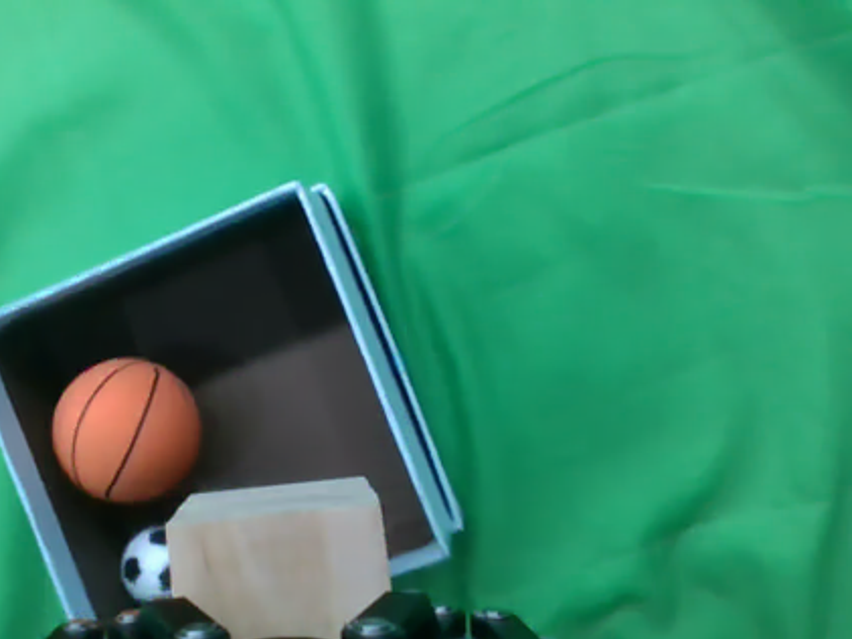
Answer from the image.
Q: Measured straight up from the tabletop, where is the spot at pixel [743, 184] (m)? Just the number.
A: 0.000
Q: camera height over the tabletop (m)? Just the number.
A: 0.402
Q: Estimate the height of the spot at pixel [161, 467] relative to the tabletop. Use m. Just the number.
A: 0.050
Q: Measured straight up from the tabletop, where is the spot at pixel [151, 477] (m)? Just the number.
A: 0.051
